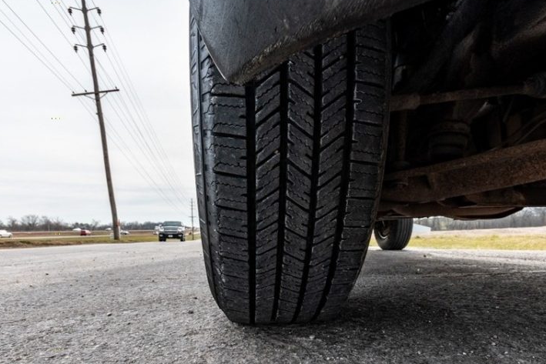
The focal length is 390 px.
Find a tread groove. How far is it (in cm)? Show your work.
Location: (345, 170)
Endpoints: (315, 318), (354, 34)
Span in pixels = √((354 - 315)² + (318 - 34)²) = 287 px
True span ≈ 40.2 cm
Distance from the camera = focal length × true span / span in pixels = 390 × 40.2 / 287 = 54.6 cm
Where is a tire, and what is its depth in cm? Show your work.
Location: (289, 175)
Endpoints: (262, 323), (317, 46)
Span in pixels = √((317 - 262)² + (323 - 46)²) = 282 px
True span ≈ 41.3 cm
Distance from the camera = focal length × true span / span in pixels = 390 × 41.3 / 282 = 57.1 cm
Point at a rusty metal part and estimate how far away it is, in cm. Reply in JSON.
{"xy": [528, 88], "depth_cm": 64.1}
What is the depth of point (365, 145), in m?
0.561
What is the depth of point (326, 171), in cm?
56.8
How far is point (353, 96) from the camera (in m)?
0.537
